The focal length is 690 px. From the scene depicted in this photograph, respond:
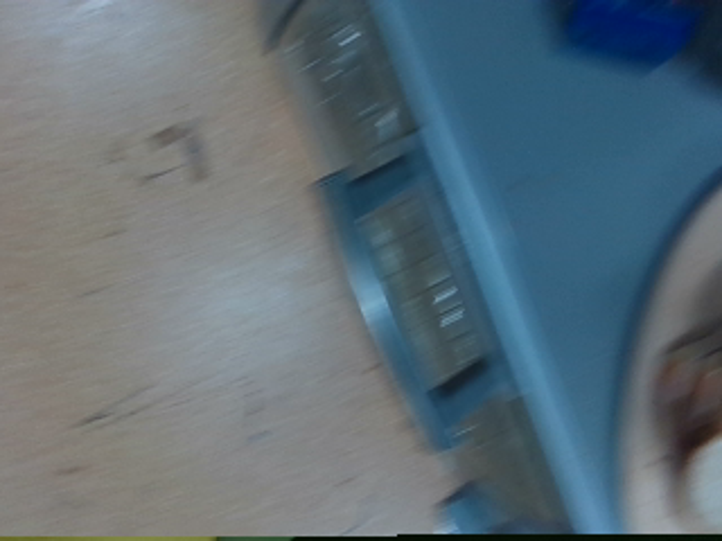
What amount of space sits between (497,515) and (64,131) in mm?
395

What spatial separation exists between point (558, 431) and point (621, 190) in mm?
114

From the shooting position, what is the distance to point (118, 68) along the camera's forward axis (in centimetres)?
49.6

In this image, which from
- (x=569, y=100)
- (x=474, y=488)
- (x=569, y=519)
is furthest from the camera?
(x=474, y=488)

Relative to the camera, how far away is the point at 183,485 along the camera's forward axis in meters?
0.551

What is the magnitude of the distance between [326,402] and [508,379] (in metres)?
0.268

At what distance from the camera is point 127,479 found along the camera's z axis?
543mm

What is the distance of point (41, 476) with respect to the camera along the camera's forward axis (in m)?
0.532

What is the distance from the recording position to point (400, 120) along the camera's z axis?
30.2 centimetres

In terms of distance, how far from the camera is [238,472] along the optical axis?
557 mm

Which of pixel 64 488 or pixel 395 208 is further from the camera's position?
pixel 64 488

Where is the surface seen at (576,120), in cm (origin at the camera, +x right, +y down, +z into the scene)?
(8.7, -6.3, 29.5)

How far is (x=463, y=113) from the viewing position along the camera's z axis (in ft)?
0.944

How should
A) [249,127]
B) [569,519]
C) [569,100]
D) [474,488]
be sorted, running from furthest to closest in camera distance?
[249,127] > [474,488] > [569,519] > [569,100]

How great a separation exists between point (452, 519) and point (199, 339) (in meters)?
0.230

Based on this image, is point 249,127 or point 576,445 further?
point 249,127

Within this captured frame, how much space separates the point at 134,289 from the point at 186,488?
6.48 inches

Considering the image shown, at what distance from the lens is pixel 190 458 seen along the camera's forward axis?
1.801 feet

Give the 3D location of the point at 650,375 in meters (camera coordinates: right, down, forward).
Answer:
(0.122, 0.047, 0.303)

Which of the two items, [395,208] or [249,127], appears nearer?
[395,208]

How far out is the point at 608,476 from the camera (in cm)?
32.6

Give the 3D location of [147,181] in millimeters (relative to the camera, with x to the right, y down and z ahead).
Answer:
(-165, -64, 511)

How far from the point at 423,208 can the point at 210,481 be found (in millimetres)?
351
